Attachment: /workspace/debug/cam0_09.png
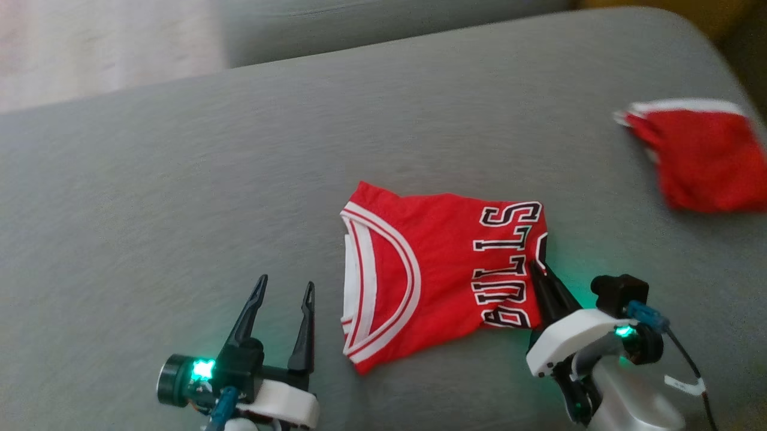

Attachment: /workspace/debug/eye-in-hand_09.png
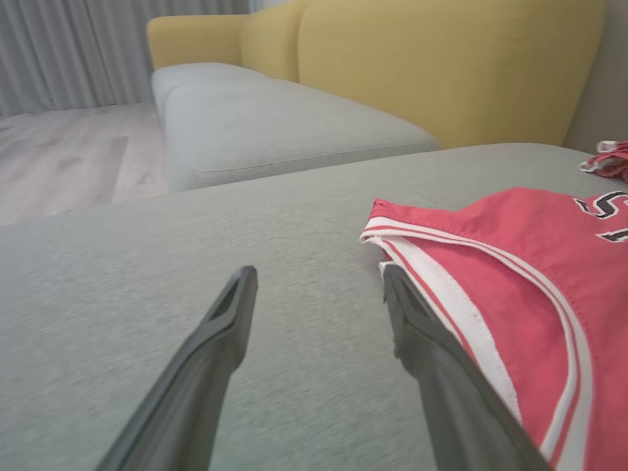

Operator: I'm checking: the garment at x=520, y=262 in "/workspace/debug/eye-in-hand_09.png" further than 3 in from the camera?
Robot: Yes
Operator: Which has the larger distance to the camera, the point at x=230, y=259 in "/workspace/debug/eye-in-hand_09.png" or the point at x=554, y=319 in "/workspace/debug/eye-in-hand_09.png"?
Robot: The point at x=230, y=259 in "/workspace/debug/eye-in-hand_09.png"
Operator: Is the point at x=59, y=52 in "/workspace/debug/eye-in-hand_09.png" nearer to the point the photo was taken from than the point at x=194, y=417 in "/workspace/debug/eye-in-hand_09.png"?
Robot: No
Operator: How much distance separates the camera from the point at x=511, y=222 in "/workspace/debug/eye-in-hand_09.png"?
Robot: 8.1 in
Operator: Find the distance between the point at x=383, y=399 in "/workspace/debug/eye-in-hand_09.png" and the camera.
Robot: 5.6 in
